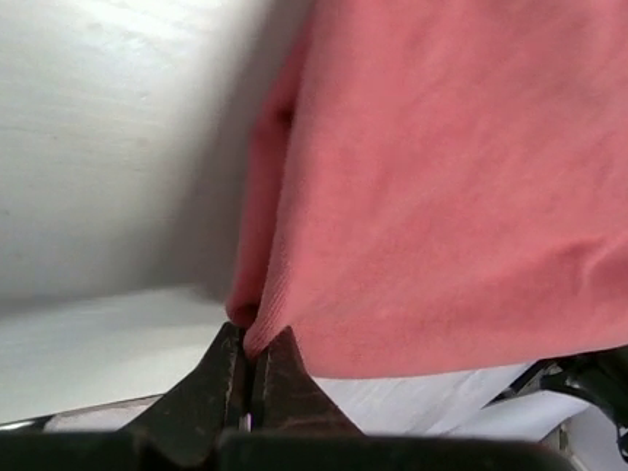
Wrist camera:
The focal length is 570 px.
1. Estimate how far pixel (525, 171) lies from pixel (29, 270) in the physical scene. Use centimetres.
15.8
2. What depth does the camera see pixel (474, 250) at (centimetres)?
21.2
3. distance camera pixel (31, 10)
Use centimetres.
9.0
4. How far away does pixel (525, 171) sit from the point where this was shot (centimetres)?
20.0
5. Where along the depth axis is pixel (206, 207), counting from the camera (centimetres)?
14.2
